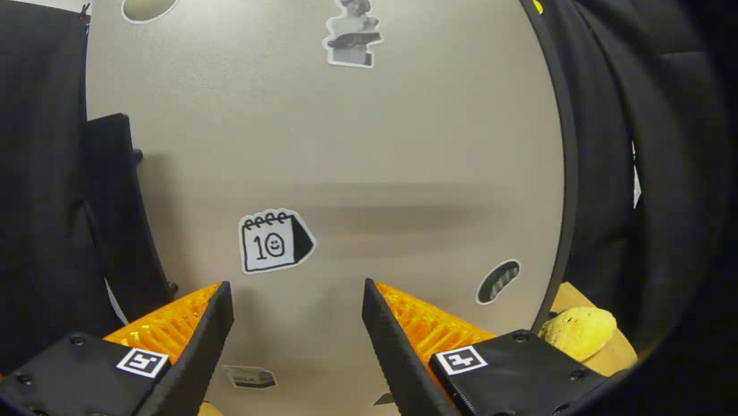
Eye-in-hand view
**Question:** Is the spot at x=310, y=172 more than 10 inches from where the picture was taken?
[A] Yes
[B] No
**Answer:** B

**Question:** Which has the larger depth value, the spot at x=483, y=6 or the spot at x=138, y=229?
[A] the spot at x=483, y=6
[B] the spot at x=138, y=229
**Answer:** A

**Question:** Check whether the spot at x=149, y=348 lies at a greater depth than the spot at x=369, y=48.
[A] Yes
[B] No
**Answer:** B

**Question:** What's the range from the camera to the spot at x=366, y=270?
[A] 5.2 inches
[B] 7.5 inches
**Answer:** B

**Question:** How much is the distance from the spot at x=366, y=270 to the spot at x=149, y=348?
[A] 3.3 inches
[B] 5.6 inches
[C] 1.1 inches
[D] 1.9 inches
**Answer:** B

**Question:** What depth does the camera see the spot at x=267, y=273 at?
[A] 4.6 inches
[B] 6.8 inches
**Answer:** B

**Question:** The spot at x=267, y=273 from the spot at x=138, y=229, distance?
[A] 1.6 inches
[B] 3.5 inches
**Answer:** B

